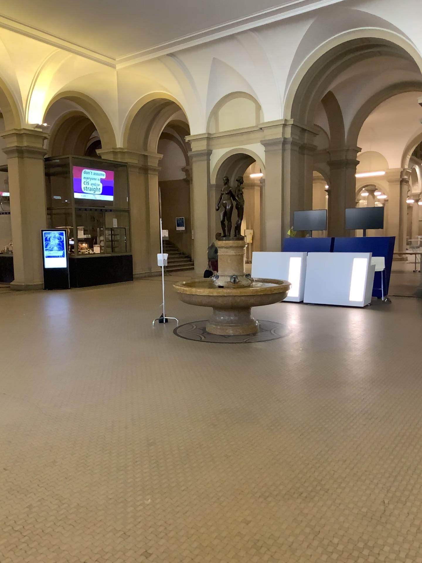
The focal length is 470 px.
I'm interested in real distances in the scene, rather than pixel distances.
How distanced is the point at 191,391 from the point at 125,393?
656mm

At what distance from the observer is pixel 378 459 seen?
10.6 ft

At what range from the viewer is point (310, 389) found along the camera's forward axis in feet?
15.4

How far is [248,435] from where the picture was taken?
3682 millimetres

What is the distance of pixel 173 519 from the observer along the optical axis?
8.60 ft

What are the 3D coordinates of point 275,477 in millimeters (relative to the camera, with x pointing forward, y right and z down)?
(3043, 421, 1315)

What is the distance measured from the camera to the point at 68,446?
3.53 metres

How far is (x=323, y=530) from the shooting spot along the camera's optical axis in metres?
2.51

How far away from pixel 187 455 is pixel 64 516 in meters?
0.97

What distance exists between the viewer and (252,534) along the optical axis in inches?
97.7

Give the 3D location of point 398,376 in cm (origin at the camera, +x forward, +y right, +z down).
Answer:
(496, 199, 107)

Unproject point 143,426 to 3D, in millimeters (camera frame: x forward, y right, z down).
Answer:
(3875, -558, 1255)

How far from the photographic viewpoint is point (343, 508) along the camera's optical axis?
269 centimetres

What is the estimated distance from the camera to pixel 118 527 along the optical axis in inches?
100
